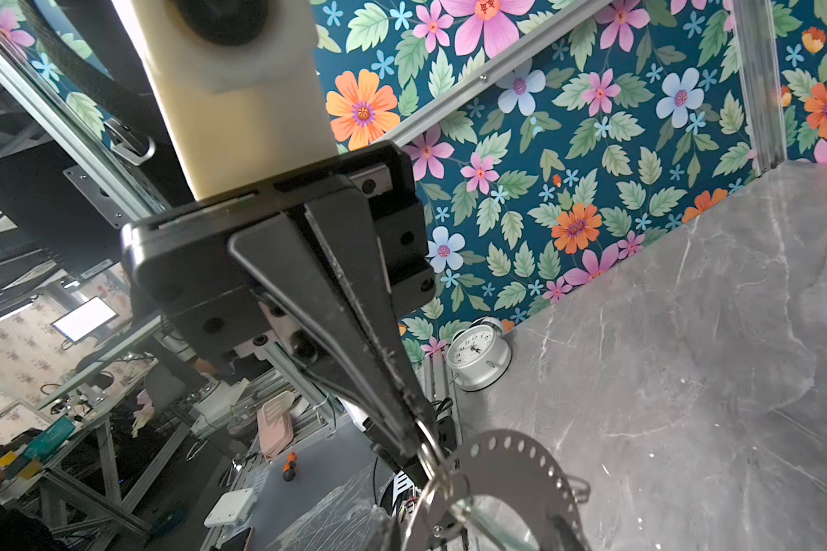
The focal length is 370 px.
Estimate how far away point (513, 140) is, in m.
0.68
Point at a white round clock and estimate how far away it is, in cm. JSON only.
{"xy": [479, 351], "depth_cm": 66.3}
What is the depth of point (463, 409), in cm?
64.2
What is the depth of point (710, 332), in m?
0.49
